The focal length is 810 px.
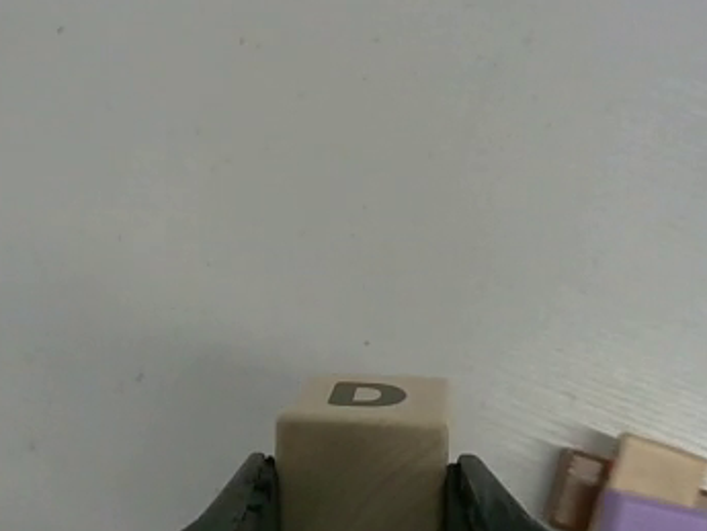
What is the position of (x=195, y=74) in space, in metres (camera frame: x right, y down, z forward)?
(-0.070, -0.084, 0.371)

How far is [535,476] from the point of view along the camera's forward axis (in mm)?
312

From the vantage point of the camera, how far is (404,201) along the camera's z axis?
1.128ft

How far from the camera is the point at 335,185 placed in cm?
35.0

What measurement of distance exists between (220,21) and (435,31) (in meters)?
0.097

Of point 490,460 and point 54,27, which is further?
point 54,27

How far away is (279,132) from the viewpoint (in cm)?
35.9

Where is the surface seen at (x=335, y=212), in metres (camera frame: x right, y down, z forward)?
(-0.008, -0.022, 0.347)

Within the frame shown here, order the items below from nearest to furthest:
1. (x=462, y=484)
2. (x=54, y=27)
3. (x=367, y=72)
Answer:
(x=462, y=484) < (x=367, y=72) < (x=54, y=27)

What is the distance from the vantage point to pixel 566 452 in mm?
299

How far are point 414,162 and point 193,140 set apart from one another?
0.099m

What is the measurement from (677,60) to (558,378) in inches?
5.59

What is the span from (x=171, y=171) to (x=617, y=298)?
0.199 metres

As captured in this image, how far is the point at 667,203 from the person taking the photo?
327 millimetres

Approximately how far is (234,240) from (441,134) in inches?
3.91

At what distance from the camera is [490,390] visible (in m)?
0.322

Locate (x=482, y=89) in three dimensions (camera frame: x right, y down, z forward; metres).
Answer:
(0.055, -0.074, 0.350)

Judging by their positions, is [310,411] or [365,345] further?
[365,345]

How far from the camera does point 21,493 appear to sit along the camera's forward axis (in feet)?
1.127

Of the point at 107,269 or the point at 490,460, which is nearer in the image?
the point at 490,460

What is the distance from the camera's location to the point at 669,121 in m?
0.335

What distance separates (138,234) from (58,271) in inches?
1.58

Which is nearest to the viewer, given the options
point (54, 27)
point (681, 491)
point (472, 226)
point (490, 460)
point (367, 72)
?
point (681, 491)
